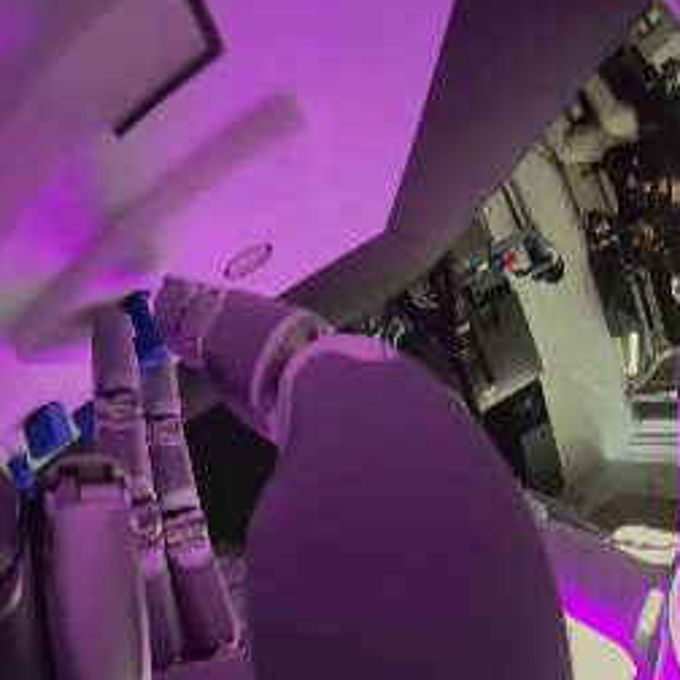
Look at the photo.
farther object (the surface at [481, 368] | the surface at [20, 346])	the surface at [481, 368]
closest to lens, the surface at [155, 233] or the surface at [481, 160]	the surface at [155, 233]
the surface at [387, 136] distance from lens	14.1 centimeters
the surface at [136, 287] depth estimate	11.0 centimeters
